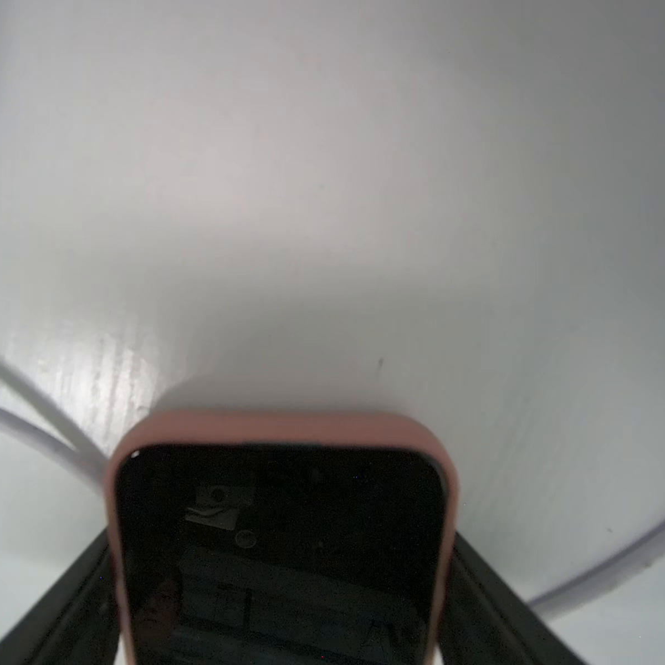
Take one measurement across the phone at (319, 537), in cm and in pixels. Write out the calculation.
Physical size ≈ 7.4 cm
Edges: (108, 537), (454, 537)
Size in pixels = 454 - 108 = 346 px
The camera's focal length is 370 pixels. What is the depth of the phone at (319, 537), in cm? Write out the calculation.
Distance = focal length · physical size / size in pixels = 370 · 7.4 / 346 = 7.9 cm
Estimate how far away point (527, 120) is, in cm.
7.5
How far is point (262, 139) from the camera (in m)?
0.074
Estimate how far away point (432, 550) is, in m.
0.080
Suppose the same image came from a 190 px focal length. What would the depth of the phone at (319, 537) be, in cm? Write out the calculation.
Distance = focal length · physical size / size in pixels = 190 · 7.4 / 346 = 4.1 cm
